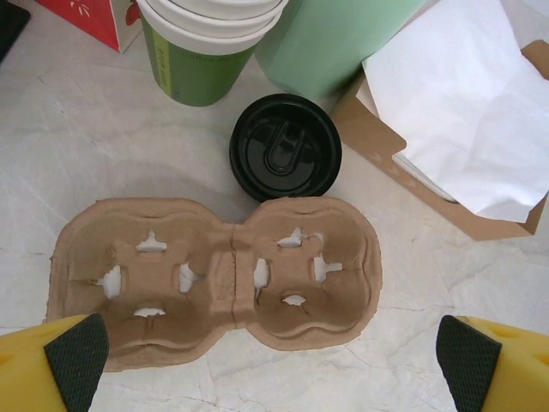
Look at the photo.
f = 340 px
> From the wrist camera's view, which side of the brown cardboard carrier at [366, 135] faces away from the gripper: left or right? Return JSON.
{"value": "right"}
> From the camera's view, which side of the green cup at [197, 68] should I push, right or left, to slide it toward the brown pulp cup carrier at [292, 275]? Return JSON.
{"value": "left"}
> When swapping the brown cardboard carrier at [366, 135] and the green cup at [197, 68], which object travels toward the right of the frame: the green cup at [197, 68] or the brown cardboard carrier at [366, 135]? Return JSON.
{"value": "the green cup"}
